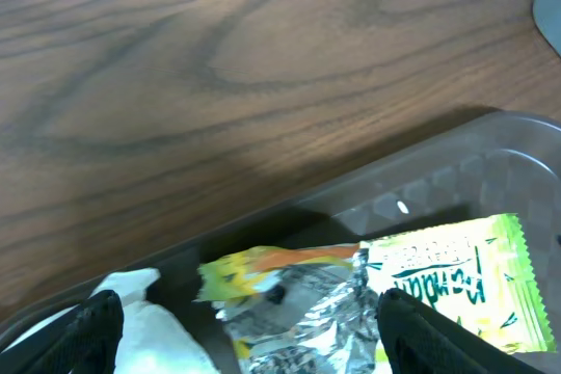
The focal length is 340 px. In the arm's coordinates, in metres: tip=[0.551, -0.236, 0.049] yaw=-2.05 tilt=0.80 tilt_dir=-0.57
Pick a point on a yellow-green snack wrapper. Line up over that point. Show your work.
Yellow-green snack wrapper: at (458, 264)
Where the gripper would land: (242, 306)
Error right in the picture ~ 0.084 m
Error up in the picture ~ 0.016 m
Picture right, in the arm's axes = (cos(yaw), sin(yaw)) = (cos(-2.05), sin(-2.05)) = (-0.461, -0.887)
Picture up, in the arm's axes = (-sin(yaw), cos(yaw)) = (0.887, -0.461)
Move = error right * picture right + error up * picture up = 0.084 * (-0.461, -0.887) + 0.016 * (0.887, -0.461) = (-0.025, -0.082) m
New position = tip + move = (0.551, -0.236) + (-0.025, -0.082) = (0.526, -0.318) m
Distance to move = sqrt((-0.025)**2 + (-0.082)**2) = 0.086 m
Lined up already (within 0.02 m)? 0.086 >= 0.02, so no
